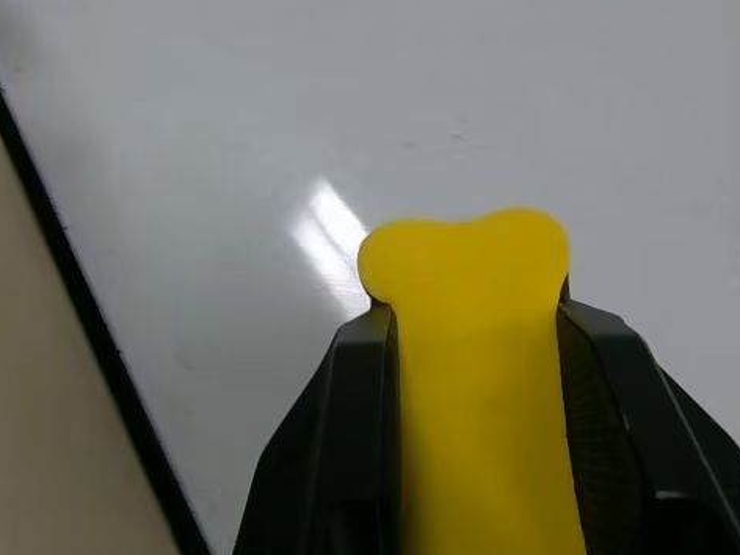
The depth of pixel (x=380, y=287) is 4.0 in.
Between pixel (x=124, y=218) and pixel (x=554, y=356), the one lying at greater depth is pixel (x=124, y=218).
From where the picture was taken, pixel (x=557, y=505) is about 3.2 in away.
